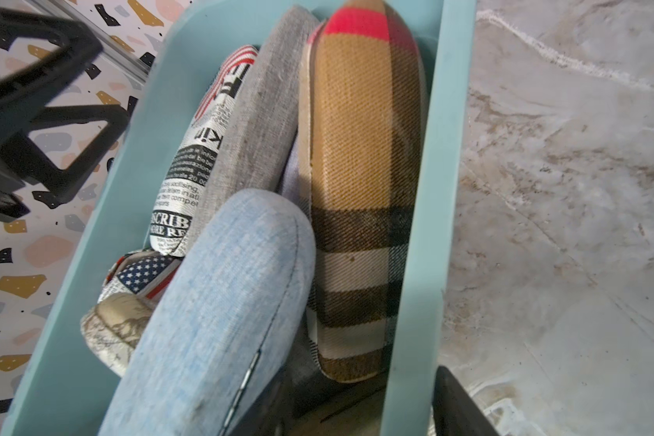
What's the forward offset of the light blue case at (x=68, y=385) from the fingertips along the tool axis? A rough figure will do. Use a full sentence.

Measured along the approach axis, the fingertips are short of the light blue case by 4 cm.

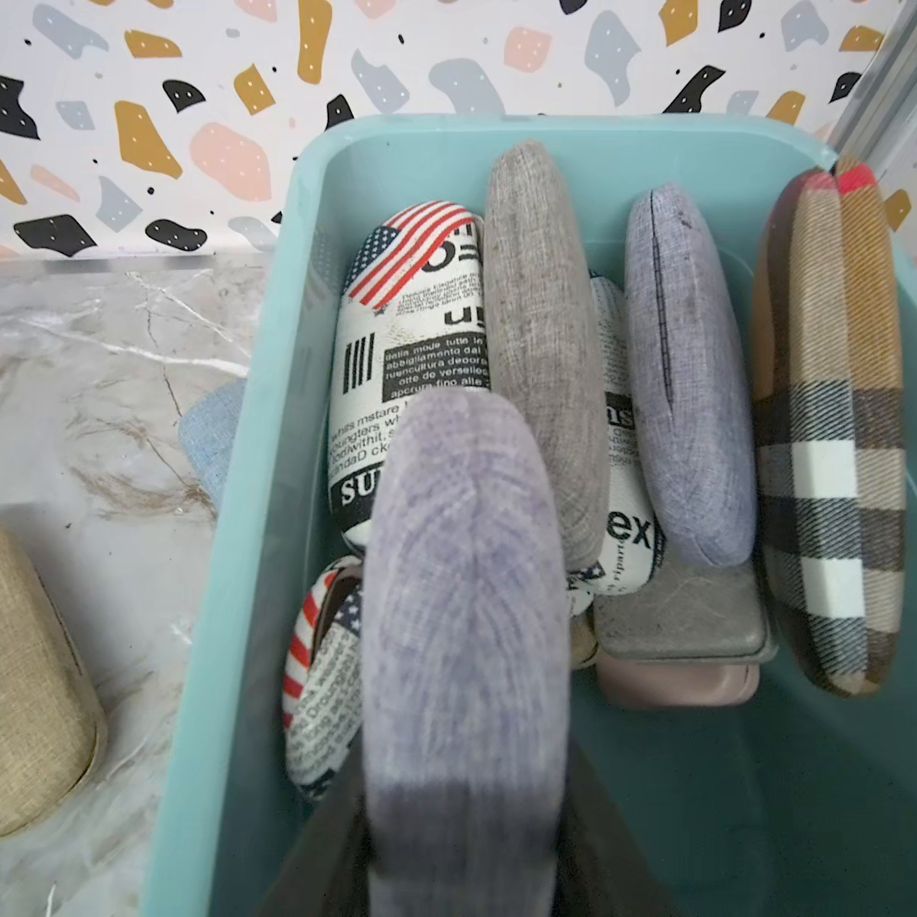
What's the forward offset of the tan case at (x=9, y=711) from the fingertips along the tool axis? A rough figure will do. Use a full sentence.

Measured along the approach axis, the fingertips are short of the tan case at (x=9, y=711) by 10 cm.

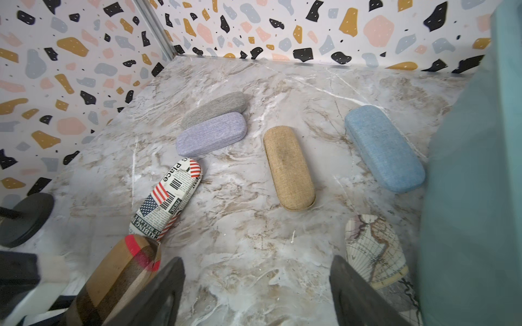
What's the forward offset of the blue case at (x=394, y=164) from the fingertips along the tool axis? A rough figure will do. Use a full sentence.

Measured along the approach axis, the fingertips are short of the blue case at (x=394, y=164) by 17 cm.

